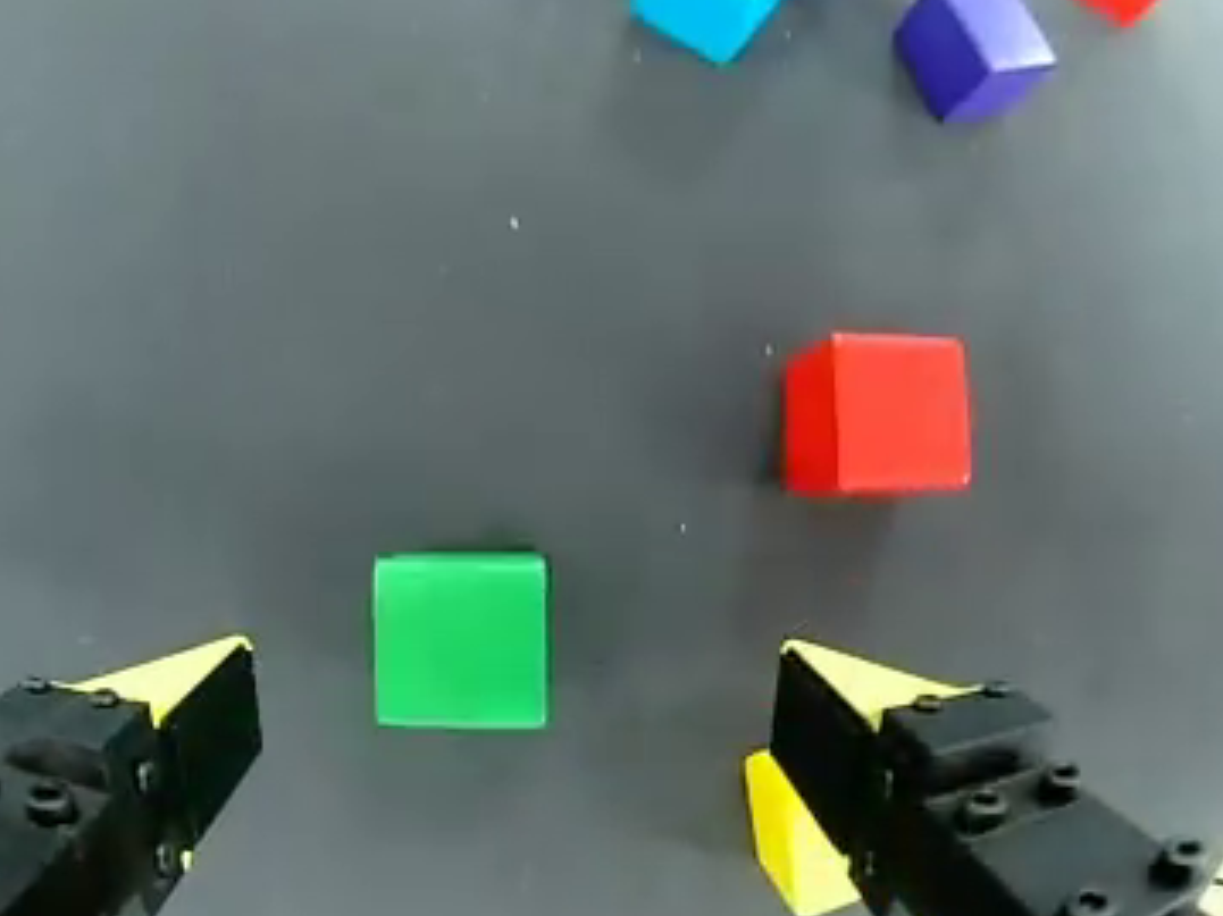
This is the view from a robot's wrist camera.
### How broad is the green cube? Say it as you would aloud.
Three centimetres.

